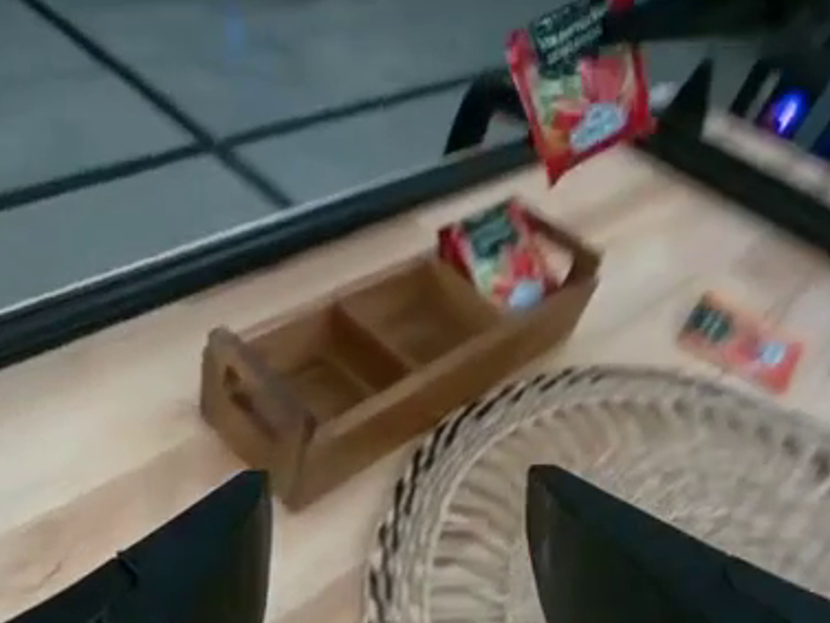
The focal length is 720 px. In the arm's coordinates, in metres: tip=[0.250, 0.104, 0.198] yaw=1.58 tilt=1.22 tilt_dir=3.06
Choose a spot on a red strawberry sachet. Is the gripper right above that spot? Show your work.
Red strawberry sachet: pixel (582, 84)
Where the gripper would land: below the picture
Offset right in the picture ~ 0.110 m
Offset up in the picture ~ 0.278 m
Picture right, in the arm's axes = (cos(yaw), sin(yaw)) = (cos(1.58), sin(1.58)) = (-0.009, 1.000)
Picture up, in the arm's axes = (-sin(yaw), cos(yaw)) = (-1.000, -0.009)
Move = offset right * picture right + offset up * picture up = 0.110 * (-0.009, 1.000) + 0.278 * (-1.000, -0.009) = (-0.279, 0.107) m
Goal = tip + move = (0.250, 0.104) + (-0.279, 0.107) = (-0.029, 0.211) m
Distance to move = sqrt((-0.279)**2 + 0.107**2) = 0.299 m
Lined up (within 0.02 m)? 0.299 >= 0.02, so no
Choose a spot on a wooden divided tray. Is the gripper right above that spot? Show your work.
Wooden divided tray: pixel (342, 379)
Where the gripper would land: below the picture
Offset right in the picture ~ 0.030 m
Offset up in the picture ~ 0.233 m
Picture right, in the arm's axes = (cos(yaw), sin(yaw)) = (cos(1.58), sin(1.58)) = (-0.009, 1.000)
Picture up, in the arm's axes = (-sin(yaw), cos(yaw)) = (-1.000, -0.009)
Move = offset right * picture right + offset up * picture up = 0.030 * (-0.009, 1.000) + 0.233 * (-1.000, -0.009) = (-0.233, 0.028) m
Goal = tip + move = (0.250, 0.104) + (-0.233, 0.028) = (0.017, 0.132) m
Distance to move = sqrt((-0.233)**2 + 0.028**2) = 0.235 m
Lined up (within 0.02 m)? 0.235 >= 0.02, so no
